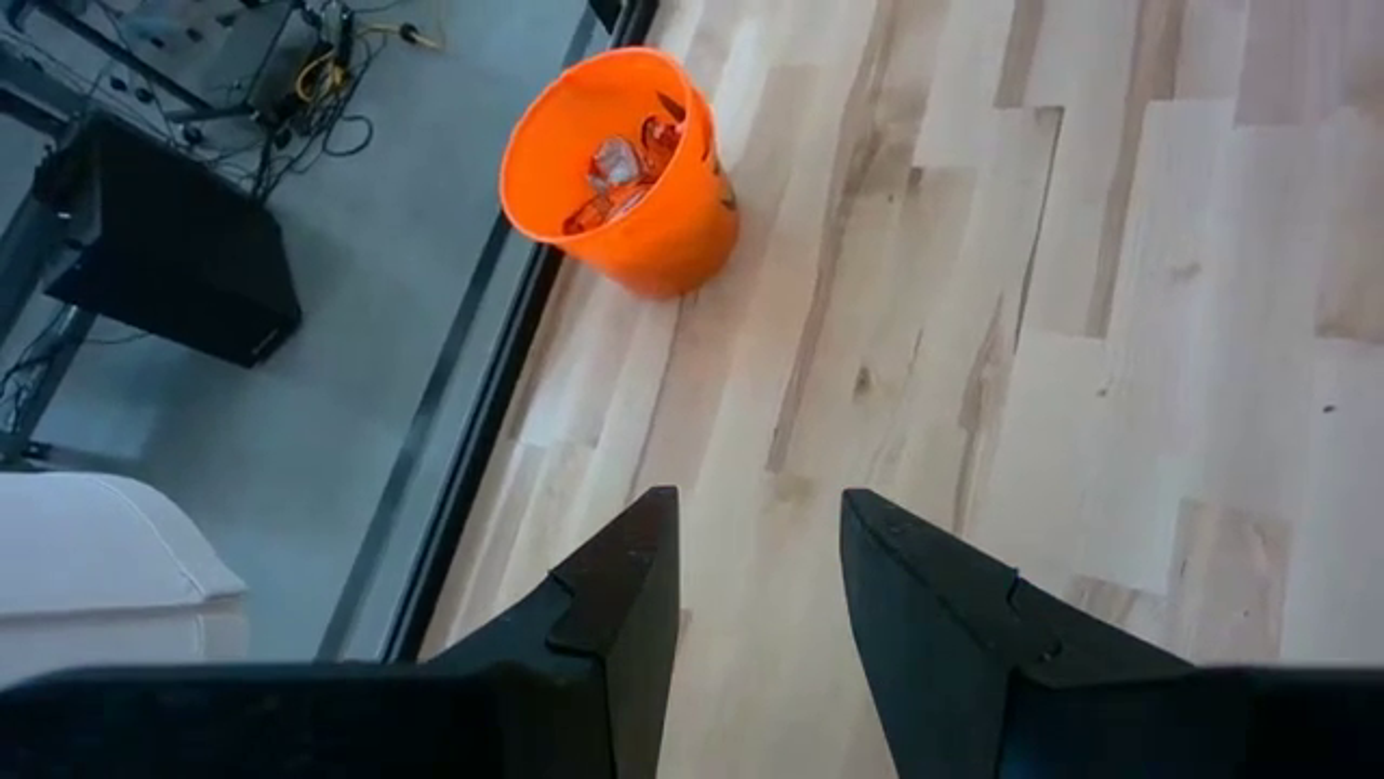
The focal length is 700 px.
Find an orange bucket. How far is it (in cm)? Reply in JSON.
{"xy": [660, 247], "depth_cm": 45.9}
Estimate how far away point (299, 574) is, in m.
1.875
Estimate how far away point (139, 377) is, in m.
2.570
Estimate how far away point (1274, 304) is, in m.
0.352
